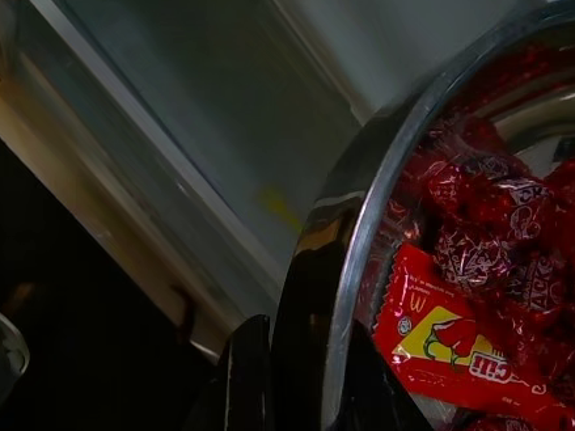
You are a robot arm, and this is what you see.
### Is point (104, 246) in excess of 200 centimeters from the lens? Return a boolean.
false

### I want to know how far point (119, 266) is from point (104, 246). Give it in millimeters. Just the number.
33

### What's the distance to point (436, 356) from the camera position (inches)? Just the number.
5.3

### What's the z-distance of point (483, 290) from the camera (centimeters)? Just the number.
14.1

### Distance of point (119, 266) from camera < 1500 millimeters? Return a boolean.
true

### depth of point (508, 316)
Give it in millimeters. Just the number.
145

